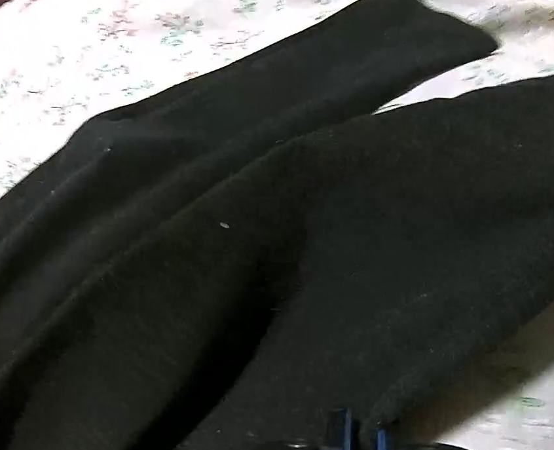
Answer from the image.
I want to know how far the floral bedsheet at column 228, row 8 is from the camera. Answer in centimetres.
45.7 centimetres
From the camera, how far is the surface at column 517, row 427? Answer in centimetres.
15.0 centimetres
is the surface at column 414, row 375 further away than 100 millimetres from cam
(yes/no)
yes
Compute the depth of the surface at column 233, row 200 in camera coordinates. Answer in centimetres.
21.5 centimetres
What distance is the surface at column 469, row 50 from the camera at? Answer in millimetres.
334 millimetres
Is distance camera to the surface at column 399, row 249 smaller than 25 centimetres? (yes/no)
yes
